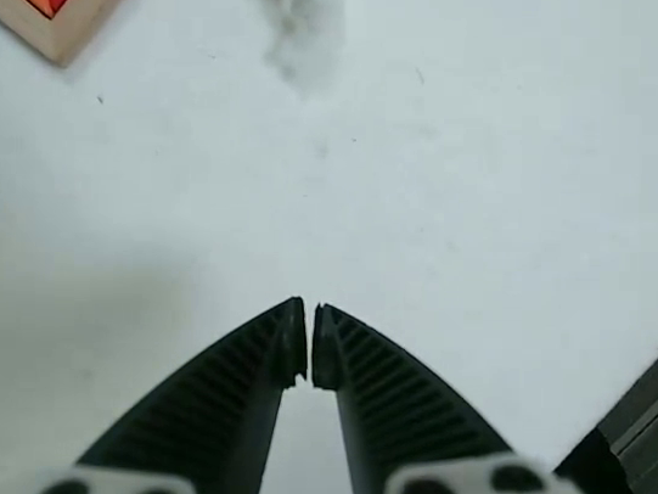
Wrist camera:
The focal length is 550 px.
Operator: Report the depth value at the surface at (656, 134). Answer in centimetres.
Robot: 19.0
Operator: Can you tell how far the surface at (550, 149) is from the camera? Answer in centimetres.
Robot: 19.0
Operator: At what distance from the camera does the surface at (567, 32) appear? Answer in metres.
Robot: 0.181
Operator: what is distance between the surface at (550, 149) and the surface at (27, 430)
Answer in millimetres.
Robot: 213
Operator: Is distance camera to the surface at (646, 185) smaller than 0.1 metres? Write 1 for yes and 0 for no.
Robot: 0
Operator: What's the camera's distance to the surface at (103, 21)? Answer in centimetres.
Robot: 17.4
